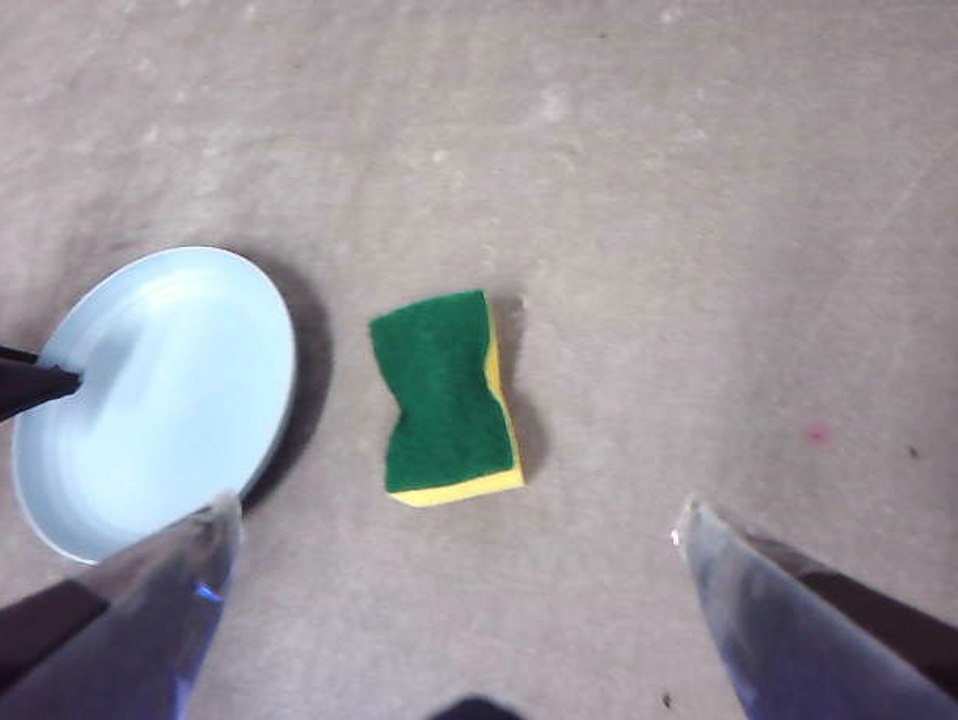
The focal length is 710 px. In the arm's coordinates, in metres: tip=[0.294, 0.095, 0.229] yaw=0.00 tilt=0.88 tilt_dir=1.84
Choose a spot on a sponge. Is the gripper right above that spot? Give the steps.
Sponge: pixel (454, 450)
Going straight down, the gripper lands at: (607, 646)
Offset right in the picture ≈ -0.060 m
Offset up in the picture ≈ 0.085 m
Picture right, in the arm's axes = (cos(yaw), sin(yaw)) = (cos(0.00), sin(0.00)) = (1.000, 0.000)
Picture up, in the arm's axes = (-sin(yaw), cos(yaw)) = (0.000, 1.000)
Move = offset right × picture right + offset up × picture up = -0.060 × (1.000, 0.000) + 0.085 × (0.000, 1.000) = (-0.060, 0.085) m
New position = tip + move = (0.294, 0.095) + (-0.060, 0.085) = (0.234, 0.180) m
Length of the move = √((-0.060)² + 0.085²) = 0.104 m
Lined up (within 0.02 m)? 0.104 ≥ 0.02, so no
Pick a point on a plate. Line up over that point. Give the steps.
Plate: pixel (179, 344)
Going straight down, the gripper lands at: (607, 646)
Offset right in the picture ≈ -0.258 m
Offset up in the picture ≈ 0.188 m
Picture right, in the arm's axes = (cos(yaw), sin(yaw)) = (cos(0.00), sin(0.00)) = (1.000, 0.000)
Picture up, in the arm's axes = (-sin(yaw), cos(yaw)) = (0.000, 1.000)
Move = offset right × picture right + offset up × picture up = -0.258 × (1.000, 0.000) + 0.188 × (0.000, 1.000) = (-0.258, 0.188) m
New position = tip + move = (0.294, 0.095) + (-0.258, 0.188) = (0.036, 0.283) m
Length of the move = √((-0.258)² + 0.188²) = 0.319 m
Lined up before moving (within 0.02 m)? 0.319 ≥ 0.02, so no
